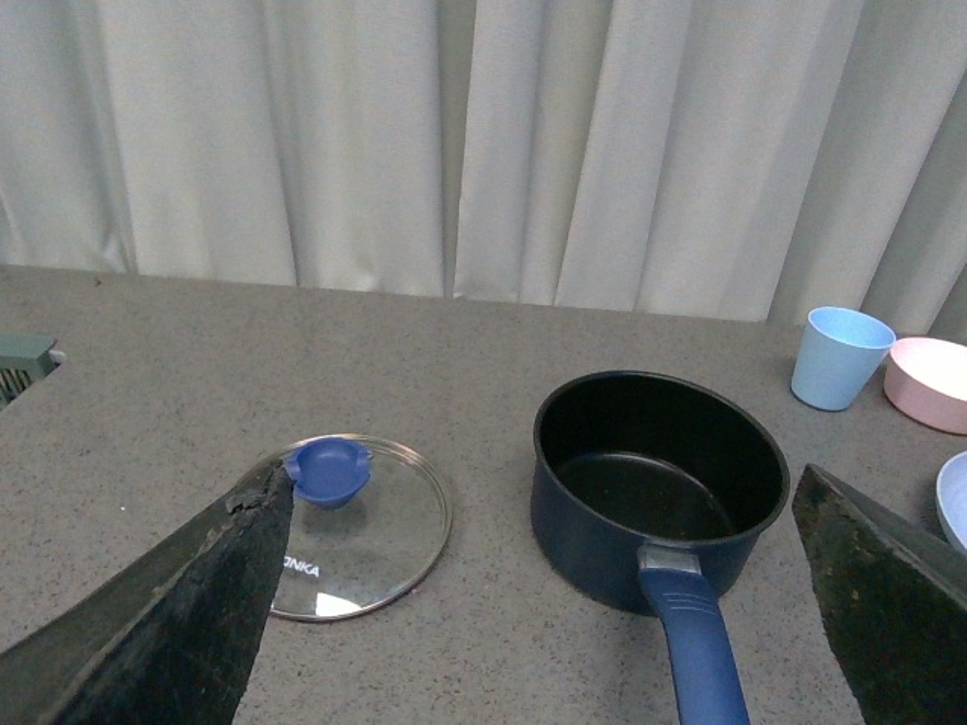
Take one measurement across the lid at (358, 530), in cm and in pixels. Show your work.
Actual size ≈ 12.1 cm
Opposite edges: (348, 433), (367, 610)
Size in the image = √((367 - 348)² + (610 - 433)²) = 178 px
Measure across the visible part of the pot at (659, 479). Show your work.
Actual size ≈ 13.4 cm
Opposite edges: (532, 524), (744, 562)
Size in the image = √((744 - 532)² + (562 - 524)²) = 215 px
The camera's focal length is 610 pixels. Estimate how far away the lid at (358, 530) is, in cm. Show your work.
Distance = focal length · actual size / size in the image = 610 · 12.1 / 178 = 41.5 cm
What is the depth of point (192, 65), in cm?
60.6
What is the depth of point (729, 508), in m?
0.448
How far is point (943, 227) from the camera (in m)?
0.675
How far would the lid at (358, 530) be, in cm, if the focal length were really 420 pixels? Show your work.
Distance = focal length · actual size / size in the image = 420 · 12.1 / 178 = 28.6 cm
